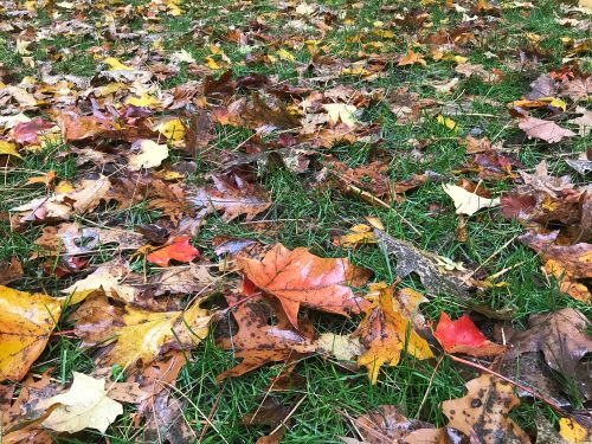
Between the red leaf seen at (x=174, y=251) and the yellow maple leaf seen at (x=390, y=332), the lens is nearest to the yellow maple leaf.
The true width of the yellow maple leaf seen at (x=390, y=332) is 3.5 in.
Judging by eye, the small stick seen at (x=510, y=381) is 23.2 in from the camera.
The maple leaf seen at (x=139, y=329) has a depth from the camera of 25.9 in.
Measured point to point, the small stick seen at (x=510, y=381) and the yellow maple leaf seen at (x=390, y=332) are 4.5 in apart.
The estimated distance from the maple leaf seen at (x=139, y=329) to the red leaf seen at (x=174, y=251) is 5.1 in.
